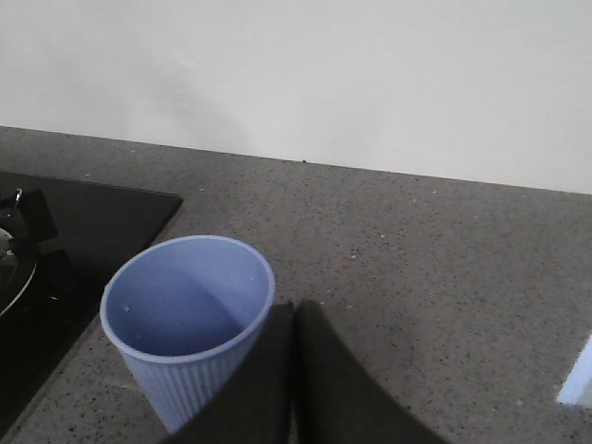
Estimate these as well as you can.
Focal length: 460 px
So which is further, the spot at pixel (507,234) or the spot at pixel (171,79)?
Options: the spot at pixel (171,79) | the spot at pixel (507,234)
the spot at pixel (171,79)
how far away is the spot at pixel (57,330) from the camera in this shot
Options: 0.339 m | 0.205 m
0.339 m
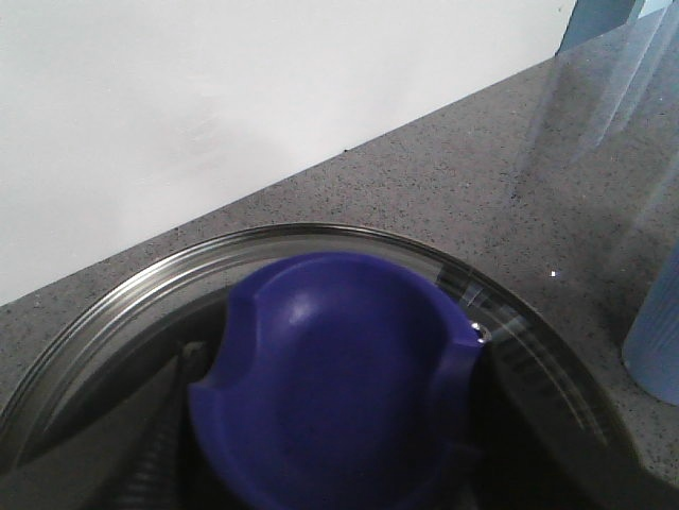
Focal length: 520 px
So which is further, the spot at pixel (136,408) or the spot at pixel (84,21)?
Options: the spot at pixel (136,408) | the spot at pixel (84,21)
the spot at pixel (84,21)
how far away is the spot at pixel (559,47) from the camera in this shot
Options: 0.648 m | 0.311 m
0.648 m
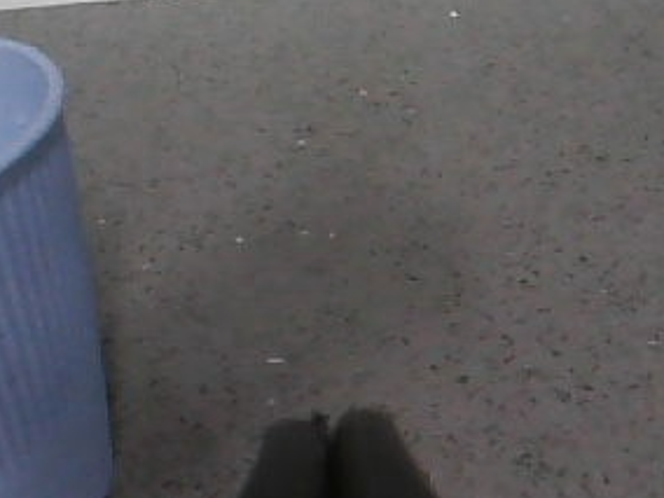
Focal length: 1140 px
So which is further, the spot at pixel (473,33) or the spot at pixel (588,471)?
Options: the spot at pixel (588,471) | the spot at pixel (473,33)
the spot at pixel (473,33)
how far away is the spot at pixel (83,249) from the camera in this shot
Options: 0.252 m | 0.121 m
0.252 m
